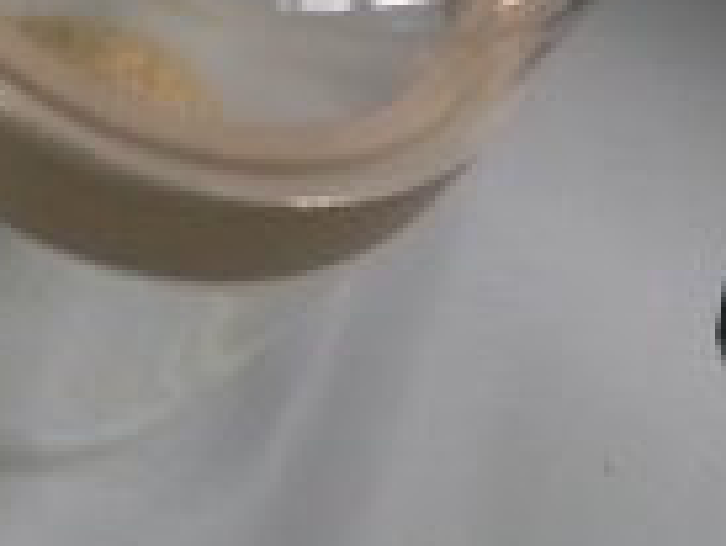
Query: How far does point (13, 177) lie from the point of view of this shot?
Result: I'd estimate 98 millimetres.
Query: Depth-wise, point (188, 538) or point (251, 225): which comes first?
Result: Point (251, 225).
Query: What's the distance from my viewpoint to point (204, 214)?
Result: About 100 millimetres.
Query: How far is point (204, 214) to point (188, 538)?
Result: About 93 millimetres, straight-line.
